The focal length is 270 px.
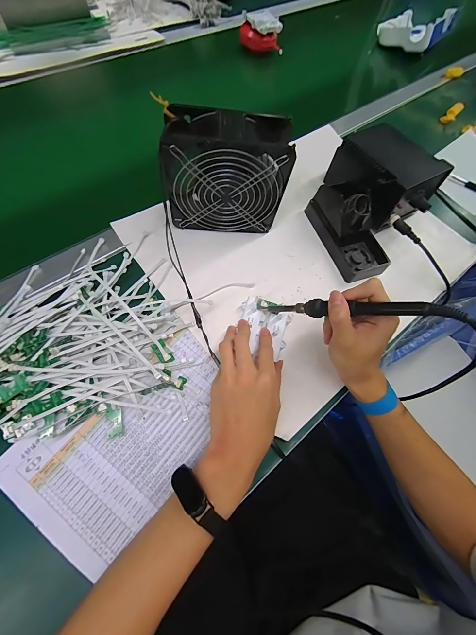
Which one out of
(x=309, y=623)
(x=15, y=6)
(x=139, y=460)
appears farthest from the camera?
(x=15, y=6)

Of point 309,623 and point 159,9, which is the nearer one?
point 309,623

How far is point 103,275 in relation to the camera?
349 millimetres

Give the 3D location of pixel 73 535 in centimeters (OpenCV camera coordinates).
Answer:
(-15.7, 20.8, 26.0)

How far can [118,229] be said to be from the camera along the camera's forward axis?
0.396 m

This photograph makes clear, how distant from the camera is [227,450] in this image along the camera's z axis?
264 millimetres

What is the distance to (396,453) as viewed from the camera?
1.081 feet

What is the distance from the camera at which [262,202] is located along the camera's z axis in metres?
0.367

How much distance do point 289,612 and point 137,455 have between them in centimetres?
28.0

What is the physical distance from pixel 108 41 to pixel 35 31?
13.3 centimetres

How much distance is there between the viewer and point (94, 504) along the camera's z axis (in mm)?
273

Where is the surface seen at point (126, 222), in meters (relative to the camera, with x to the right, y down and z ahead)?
(-0.163, -0.139, 0.398)

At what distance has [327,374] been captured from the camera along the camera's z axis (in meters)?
0.363

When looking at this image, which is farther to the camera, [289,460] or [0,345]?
[289,460]

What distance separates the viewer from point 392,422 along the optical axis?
316 mm

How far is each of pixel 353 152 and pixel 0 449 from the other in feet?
1.969

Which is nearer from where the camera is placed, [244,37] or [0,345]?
[0,345]

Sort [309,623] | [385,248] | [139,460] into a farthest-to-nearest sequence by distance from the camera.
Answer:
[385,248]
[309,623]
[139,460]

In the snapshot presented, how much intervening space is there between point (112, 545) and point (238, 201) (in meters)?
0.407

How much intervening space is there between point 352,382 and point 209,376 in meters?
0.171

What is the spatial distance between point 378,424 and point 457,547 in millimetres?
160

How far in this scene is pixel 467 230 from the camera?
0.464m

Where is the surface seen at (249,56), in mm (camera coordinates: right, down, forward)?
(32, -731, 764)
